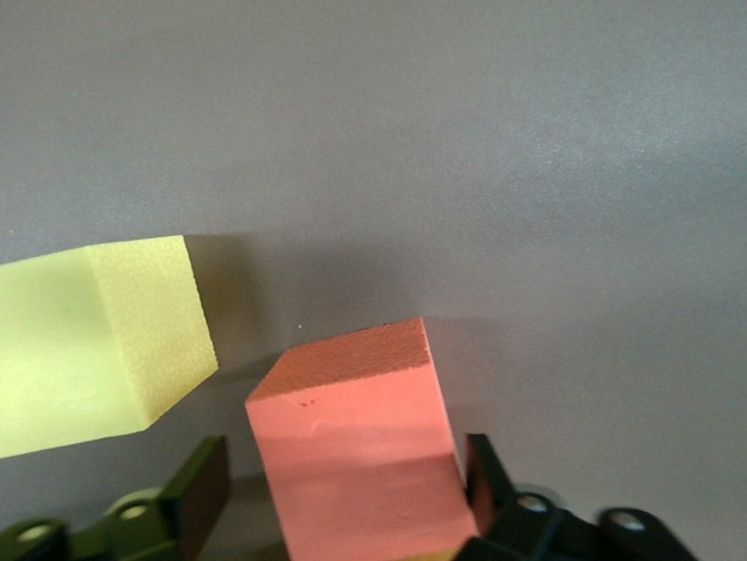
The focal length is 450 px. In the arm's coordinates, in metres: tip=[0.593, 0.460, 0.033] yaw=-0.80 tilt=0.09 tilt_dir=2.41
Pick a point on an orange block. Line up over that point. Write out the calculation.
Orange block: pixel (350, 444)
Where the gripper would land: (346, 446)
Offset right in the picture: about 0.005 m
Offset up in the picture: about 0.013 m
Picture right, in the arm's axes = (cos(yaw), sin(yaw)) = (cos(-0.80), sin(-0.80)) = (0.697, -0.717)
Picture up, in the arm's axes = (-sin(yaw), cos(yaw)) = (0.717, 0.697)
Move = offset right * picture right + offset up * picture up = 0.005 * (0.697, -0.717) + 0.013 * (0.717, 0.697) = (0.013, 0.005) m
New position = tip + move = (0.593, 0.460) + (0.013, 0.005) = (0.606, 0.465) m
Length of the move = sqrt(0.013^2 + 0.005^2) = 0.014 m
Lined up before the move (within 0.02 m)? 0.014 < 0.02, so yes
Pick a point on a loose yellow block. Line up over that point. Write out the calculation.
Loose yellow block: pixel (93, 345)
Where the gripper would land: (346, 446)
Offset right in the picture: about -0.073 m
Offset up in the picture: about 0.044 m
Picture right, in the arm's axes = (cos(yaw), sin(yaw)) = (cos(-0.80), sin(-0.80)) = (0.697, -0.717)
Picture up, in the arm's axes = (-sin(yaw), cos(yaw)) = (0.717, 0.697)
Move = offset right * picture right + offset up * picture up = -0.073 * (0.697, -0.717) + 0.044 * (0.717, 0.697) = (-0.019, 0.083) m
New position = tip + move = (0.593, 0.460) + (-0.019, 0.083) = (0.574, 0.543) m
Length of the move = sqrt((-0.019)^2 + 0.083^2) = 0.085 m
Lined up before the move (within 0.02 m)? 0.085 >= 0.02, so no
